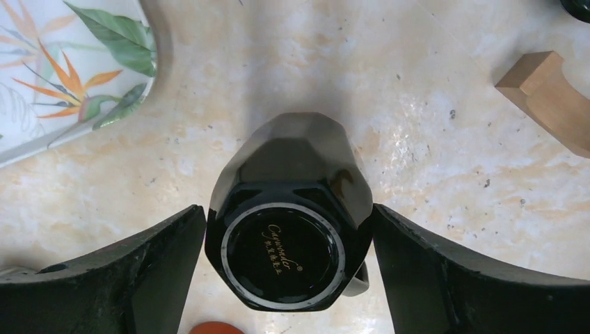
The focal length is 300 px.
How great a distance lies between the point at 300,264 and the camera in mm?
115

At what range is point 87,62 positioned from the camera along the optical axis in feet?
0.67

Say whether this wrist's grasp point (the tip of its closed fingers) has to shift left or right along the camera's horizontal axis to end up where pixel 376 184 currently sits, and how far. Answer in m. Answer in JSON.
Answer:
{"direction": "right", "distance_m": 0.063}

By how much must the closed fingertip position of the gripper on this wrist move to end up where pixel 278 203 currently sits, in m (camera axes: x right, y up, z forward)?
(-0.002, 0.008, -0.043)

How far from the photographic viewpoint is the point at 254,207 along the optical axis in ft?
0.35

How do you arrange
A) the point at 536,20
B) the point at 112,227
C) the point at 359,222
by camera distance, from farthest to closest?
1. the point at 112,227
2. the point at 536,20
3. the point at 359,222

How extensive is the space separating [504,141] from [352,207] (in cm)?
14.9

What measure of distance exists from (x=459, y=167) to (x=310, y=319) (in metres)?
0.17

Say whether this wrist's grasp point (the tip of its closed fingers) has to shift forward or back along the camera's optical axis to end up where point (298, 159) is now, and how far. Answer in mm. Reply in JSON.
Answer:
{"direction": "back", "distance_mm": 30}

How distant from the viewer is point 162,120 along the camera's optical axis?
0.710ft

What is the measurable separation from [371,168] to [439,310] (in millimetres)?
139

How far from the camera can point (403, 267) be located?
0.352 ft

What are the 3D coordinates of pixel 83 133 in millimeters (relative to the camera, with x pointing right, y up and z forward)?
(-144, 24, 203)

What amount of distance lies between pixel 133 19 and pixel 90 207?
0.15m

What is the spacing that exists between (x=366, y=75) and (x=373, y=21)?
0.107ft

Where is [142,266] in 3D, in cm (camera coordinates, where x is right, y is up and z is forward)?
(-4.5, -2.9, 8.8)

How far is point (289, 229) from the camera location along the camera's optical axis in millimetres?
110

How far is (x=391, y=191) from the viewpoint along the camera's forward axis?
0.22 meters

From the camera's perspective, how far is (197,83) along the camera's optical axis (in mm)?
207

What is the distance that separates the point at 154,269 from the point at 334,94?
152mm

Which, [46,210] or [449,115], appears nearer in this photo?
[449,115]

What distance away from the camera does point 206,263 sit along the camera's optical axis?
9.82 inches

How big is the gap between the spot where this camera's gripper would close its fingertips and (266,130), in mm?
55

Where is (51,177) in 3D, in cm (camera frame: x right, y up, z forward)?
(-19.5, -0.7, 23.8)

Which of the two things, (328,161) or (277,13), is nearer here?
(328,161)

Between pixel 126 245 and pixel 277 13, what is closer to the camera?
pixel 126 245

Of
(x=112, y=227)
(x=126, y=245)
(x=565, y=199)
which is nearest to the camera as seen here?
(x=126, y=245)
